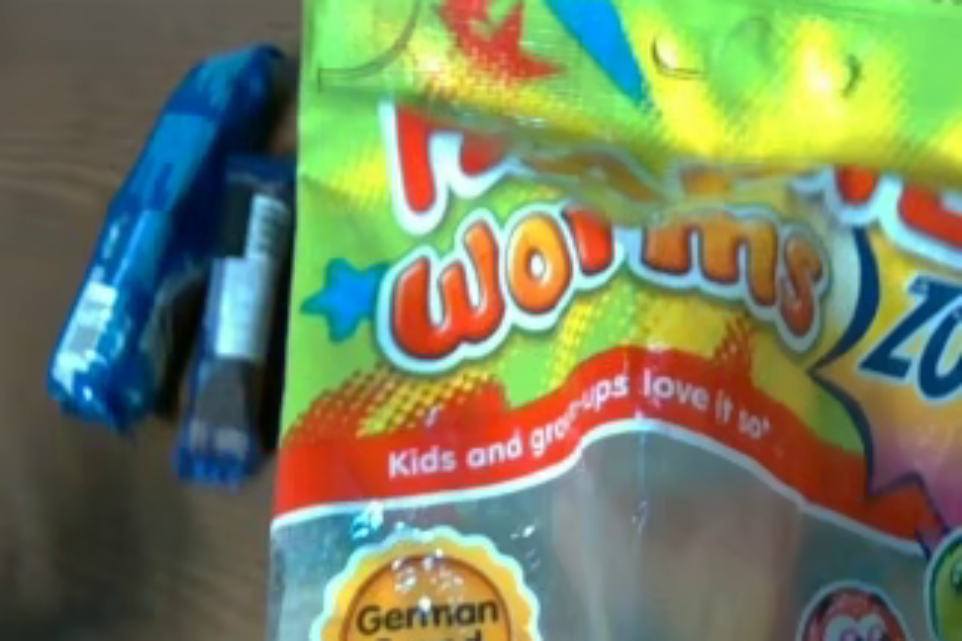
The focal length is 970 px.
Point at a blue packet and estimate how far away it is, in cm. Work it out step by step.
Pixel: (111, 360)
Edge pixels: (85, 416), (238, 52)
Apparent size = sqrt((238 - 85)^2 + (416 - 52)^2) = 395 px
Real size ≈ 16.8 cm
Depth = focal length * real size / apparent size = 970 * 16.8 / 395 = 41.3 cm
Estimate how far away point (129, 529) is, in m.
0.414
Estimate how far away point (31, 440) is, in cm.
45.6
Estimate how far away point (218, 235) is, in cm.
39.8
